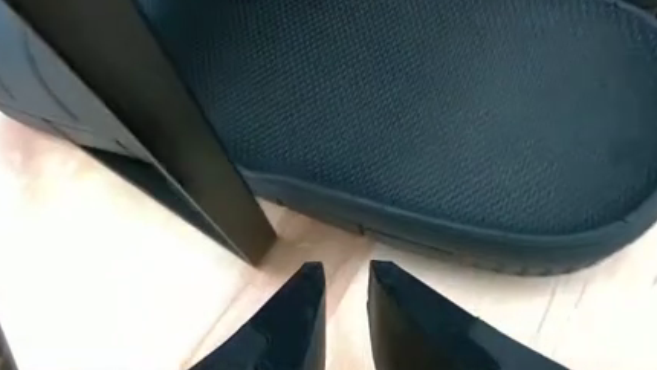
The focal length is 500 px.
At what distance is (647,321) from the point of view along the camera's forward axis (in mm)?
124

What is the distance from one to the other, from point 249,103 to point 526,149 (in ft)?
0.227

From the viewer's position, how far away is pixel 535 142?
12.0 centimetres

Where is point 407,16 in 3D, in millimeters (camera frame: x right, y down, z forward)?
(21, -45, 133)

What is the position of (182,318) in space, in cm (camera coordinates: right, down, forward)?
(-4.0, 3.7, 13.3)

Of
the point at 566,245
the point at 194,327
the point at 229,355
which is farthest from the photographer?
the point at 194,327

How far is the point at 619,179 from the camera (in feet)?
0.380

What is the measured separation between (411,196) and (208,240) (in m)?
0.061

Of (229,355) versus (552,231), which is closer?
(229,355)

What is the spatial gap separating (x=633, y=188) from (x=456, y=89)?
46mm

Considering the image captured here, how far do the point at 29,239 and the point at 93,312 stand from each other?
0.033 metres

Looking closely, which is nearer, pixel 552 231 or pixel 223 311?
pixel 552 231

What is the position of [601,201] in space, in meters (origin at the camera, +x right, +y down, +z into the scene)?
(0.061, 0.004, 0.114)

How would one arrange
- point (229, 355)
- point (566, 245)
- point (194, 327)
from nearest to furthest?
point (229, 355) < point (566, 245) < point (194, 327)

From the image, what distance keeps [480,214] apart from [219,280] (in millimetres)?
71

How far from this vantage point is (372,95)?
0.126 meters

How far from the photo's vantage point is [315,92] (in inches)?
5.07

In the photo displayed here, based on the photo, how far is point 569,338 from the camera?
12.4 centimetres

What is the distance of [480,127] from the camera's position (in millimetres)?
121

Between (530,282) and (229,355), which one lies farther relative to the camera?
(530,282)

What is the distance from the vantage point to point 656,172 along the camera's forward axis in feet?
0.379

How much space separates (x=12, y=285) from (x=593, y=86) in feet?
0.551

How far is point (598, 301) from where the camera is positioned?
126mm
